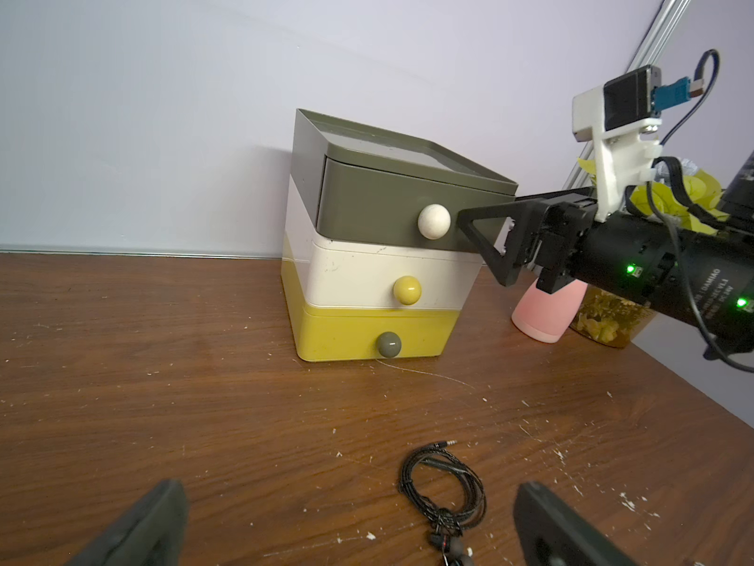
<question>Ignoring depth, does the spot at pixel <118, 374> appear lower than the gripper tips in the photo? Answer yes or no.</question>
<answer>No</answer>
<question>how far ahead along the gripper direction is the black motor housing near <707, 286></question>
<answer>About 12.2 cm</answer>
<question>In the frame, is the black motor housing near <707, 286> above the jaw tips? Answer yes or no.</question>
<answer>Yes</answer>
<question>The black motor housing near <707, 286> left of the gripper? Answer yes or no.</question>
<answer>No</answer>
